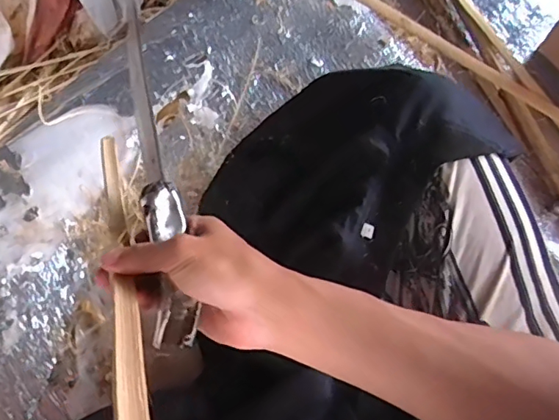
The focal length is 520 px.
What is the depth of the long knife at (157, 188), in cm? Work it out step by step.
Edges: (134, 8), (166, 345)
Actual span parallel to the image plane ≈ 30.0 cm
Apparent span = sqrt((166 - 134)^2 + (345 - 8)^2) = 339 px
Distance = focal length * actual span / apparent span = 520 * 30.0 / 339 = 46.0 cm
